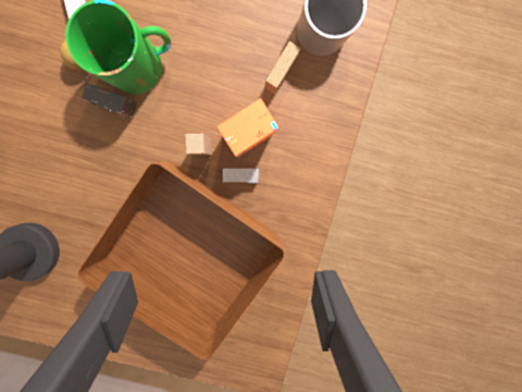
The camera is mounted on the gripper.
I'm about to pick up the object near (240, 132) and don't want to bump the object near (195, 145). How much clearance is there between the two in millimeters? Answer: 20 mm
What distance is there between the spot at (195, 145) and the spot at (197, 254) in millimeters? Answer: 188 mm
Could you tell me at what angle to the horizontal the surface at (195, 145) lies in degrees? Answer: 0 degrees
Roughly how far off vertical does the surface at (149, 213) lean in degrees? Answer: 90 degrees
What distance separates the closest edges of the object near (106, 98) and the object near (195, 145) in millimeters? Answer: 100 mm
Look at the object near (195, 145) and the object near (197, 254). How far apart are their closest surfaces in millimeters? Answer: 29 mm
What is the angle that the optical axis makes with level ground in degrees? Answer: 83 degrees
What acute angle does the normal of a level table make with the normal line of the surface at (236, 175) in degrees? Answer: 1 degree
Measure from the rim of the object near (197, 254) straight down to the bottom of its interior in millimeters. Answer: 85 mm
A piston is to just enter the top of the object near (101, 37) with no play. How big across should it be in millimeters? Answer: 77 mm
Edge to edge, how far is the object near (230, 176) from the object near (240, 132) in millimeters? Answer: 17 mm
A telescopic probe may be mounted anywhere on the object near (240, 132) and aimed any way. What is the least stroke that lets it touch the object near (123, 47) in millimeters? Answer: 124 mm
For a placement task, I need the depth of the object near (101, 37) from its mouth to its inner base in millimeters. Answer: 101 mm
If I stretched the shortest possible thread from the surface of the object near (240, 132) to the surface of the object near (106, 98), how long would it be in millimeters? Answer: 137 mm
